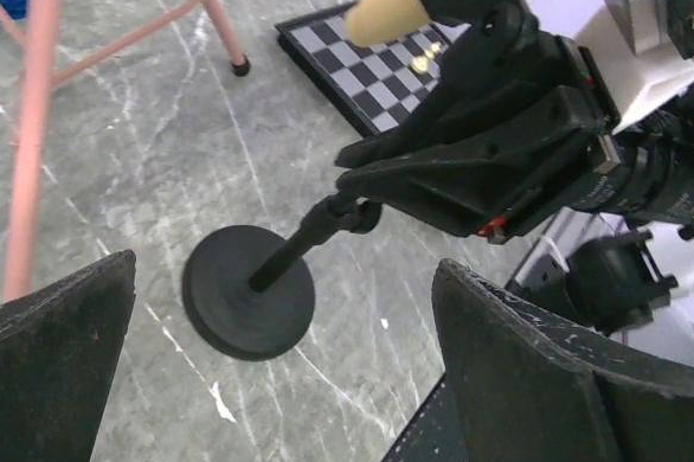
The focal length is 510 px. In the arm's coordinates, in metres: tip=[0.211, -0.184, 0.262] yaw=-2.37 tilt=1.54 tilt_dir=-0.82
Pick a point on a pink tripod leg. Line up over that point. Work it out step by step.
Pink tripod leg: at (33, 96)
Where the gripper would land: (114, 438)
Gap right in the picture ≈ -0.097 m
Gap up in the picture ≈ 0.122 m
Picture right, in the arm's axes = (cos(yaw), sin(yaw)) = (cos(-2.37), sin(-2.37)) = (-0.717, -0.697)
Picture up, in the arm's axes = (-sin(yaw), cos(yaw)) = (0.697, -0.717)
Move = gap right * picture right + gap up * picture up = -0.097 * (-0.717, -0.697) + 0.122 * (0.697, -0.717) = (0.155, -0.020) m
Goal = tip + move = (0.211, -0.184) + (0.155, -0.020) = (0.366, -0.204) m
Distance to move = sqrt(0.155^2 + (-0.020)^2) = 0.156 m
Lined up already (within 0.02 m)? 0.156 >= 0.02, so no
